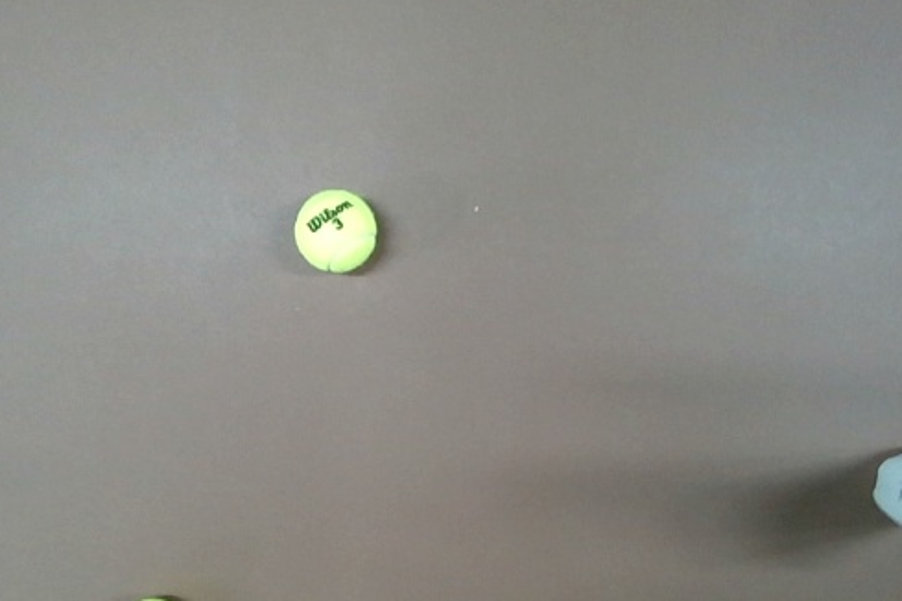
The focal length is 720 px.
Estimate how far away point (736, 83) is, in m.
0.60
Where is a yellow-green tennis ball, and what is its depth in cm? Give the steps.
Pixel: (334, 223)
Opposite edges: (335, 190), (335, 271)
Size in the image = 271 − 190 = 81 px
Physical size ≈ 6.6 cm
Depth = focal length × physical size ÷ size in the image = 720 × 6.6 ÷ 81 = 58.7 cm
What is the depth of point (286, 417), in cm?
67.4
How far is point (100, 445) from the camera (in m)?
0.69
